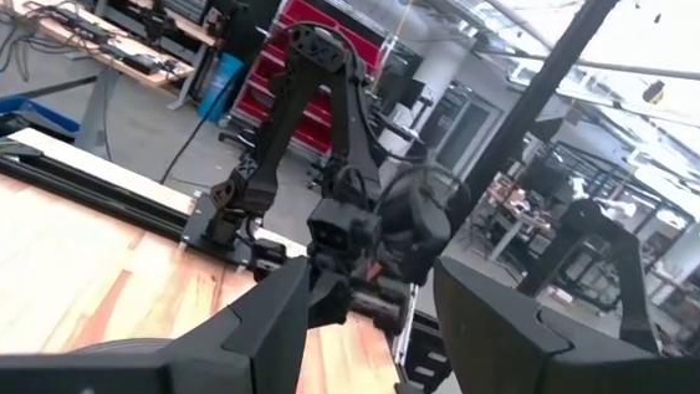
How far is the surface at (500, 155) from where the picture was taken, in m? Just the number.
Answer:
0.70
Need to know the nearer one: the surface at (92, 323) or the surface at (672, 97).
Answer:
surface at (92, 323)
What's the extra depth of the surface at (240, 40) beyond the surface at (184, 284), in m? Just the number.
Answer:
3.30
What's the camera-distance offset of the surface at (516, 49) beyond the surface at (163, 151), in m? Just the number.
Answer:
1.80
